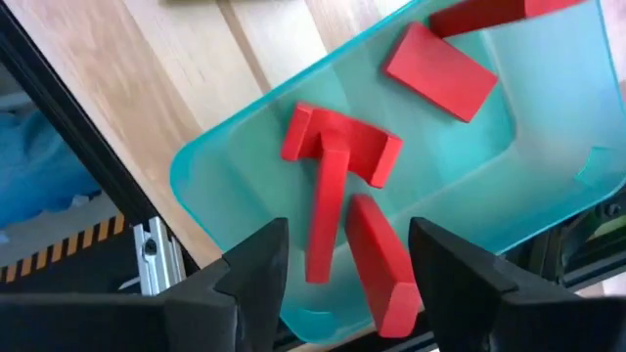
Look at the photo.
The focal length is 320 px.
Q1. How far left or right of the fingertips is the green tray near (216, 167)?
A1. Roughly 73 mm left.

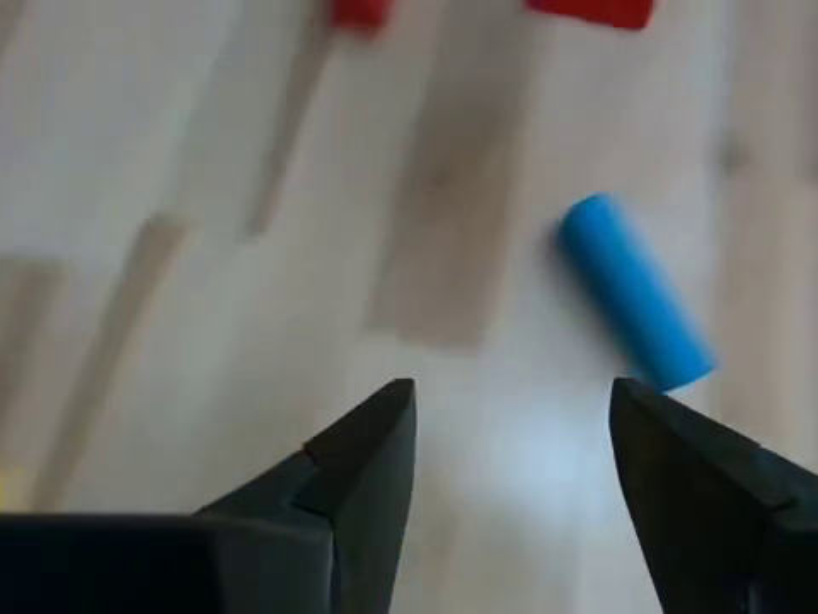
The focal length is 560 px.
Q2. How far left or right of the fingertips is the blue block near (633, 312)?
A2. Roughly 52 mm right.

